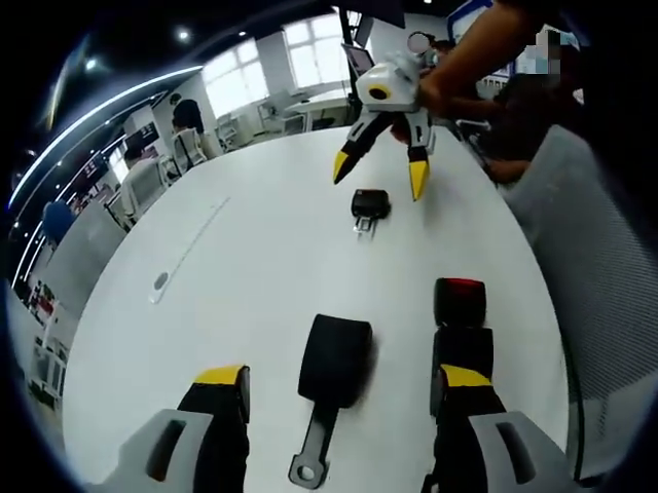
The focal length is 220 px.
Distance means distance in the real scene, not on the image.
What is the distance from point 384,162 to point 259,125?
4.002 meters

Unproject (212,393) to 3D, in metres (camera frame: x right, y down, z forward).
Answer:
(-0.055, 0.056, 0.069)

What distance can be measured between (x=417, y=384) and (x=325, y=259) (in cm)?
17.7

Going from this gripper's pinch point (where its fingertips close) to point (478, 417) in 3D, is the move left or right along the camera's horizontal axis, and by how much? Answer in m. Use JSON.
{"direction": "right", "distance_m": 0.047}

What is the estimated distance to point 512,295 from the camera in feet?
0.607

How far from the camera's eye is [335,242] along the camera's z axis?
0.283 m

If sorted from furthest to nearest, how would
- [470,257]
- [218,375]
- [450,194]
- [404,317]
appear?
[450,194] → [470,257] → [404,317] → [218,375]

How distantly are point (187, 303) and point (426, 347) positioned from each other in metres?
0.317

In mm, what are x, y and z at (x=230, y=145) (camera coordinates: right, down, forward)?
(-1950, -2100, 3116)

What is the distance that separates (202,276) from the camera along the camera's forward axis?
29.2cm

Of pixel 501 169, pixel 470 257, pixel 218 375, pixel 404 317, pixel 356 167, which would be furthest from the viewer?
pixel 501 169

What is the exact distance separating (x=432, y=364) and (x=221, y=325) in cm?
23.5

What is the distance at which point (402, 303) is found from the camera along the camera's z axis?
21.1cm

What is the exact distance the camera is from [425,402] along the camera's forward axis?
145 mm

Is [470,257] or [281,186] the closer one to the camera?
[470,257]

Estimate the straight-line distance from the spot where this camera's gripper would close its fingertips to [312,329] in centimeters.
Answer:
6.9

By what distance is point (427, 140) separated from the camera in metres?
0.231

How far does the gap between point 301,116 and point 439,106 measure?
2015 mm

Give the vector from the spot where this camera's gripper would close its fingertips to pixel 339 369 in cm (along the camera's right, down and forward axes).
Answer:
(-0.4, 2.4, 3.8)

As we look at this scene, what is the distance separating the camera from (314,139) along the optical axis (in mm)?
618

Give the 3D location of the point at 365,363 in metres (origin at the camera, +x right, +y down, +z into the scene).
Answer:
(0.023, 0.089, 0.178)

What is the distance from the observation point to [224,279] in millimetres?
278

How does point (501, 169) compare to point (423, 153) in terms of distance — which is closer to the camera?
point (423, 153)

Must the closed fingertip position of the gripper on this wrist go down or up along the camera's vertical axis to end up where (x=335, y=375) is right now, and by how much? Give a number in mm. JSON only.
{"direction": "down", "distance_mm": 28}

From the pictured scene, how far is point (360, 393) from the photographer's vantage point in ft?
0.528

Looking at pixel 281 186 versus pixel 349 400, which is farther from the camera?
pixel 281 186

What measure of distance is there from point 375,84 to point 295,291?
0.267 meters
